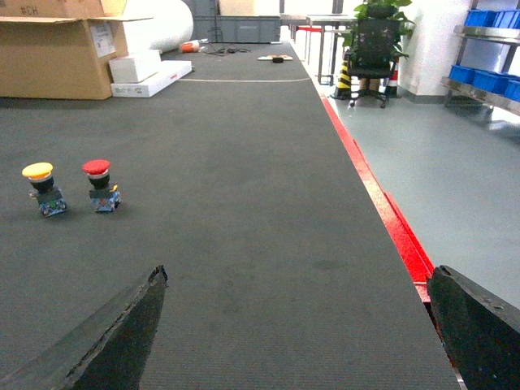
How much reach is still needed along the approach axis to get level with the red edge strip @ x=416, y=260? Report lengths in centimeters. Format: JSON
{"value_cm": 26.3}

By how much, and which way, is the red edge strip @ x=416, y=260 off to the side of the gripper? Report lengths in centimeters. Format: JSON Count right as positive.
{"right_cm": 18.9}

